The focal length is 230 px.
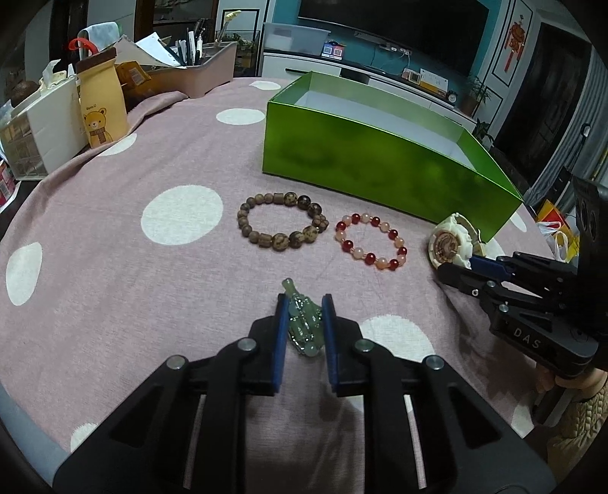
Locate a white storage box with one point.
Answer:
(37, 133)

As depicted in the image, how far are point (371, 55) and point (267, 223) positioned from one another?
2.212m

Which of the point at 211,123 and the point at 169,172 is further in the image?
the point at 211,123

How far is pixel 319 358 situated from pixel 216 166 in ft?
0.637

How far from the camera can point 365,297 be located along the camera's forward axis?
153 mm

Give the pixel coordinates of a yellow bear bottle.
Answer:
(101, 106)

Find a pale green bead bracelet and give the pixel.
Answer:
(301, 323)

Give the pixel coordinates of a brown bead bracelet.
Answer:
(282,225)

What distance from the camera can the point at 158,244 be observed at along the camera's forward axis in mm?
147

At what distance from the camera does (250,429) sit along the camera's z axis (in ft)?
0.291

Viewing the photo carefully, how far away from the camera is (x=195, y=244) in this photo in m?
0.154

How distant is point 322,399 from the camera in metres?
0.106

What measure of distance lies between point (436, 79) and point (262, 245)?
245.7 centimetres

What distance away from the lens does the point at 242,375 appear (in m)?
0.065

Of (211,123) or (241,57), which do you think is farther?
(241,57)

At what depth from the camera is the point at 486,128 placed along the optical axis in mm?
1803

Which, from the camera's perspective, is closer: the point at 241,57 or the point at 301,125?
the point at 301,125

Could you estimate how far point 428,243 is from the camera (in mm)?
199

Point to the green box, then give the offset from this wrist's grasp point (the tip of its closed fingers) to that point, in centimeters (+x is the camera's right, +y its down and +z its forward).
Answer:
(380, 167), offset (6.6, -9.9, 5.7)

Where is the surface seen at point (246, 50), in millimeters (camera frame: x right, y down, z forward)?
(-460, -1532, 1373)

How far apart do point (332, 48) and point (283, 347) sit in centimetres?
201.9

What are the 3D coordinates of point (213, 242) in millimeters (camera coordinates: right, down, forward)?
(-65, 1, 158)
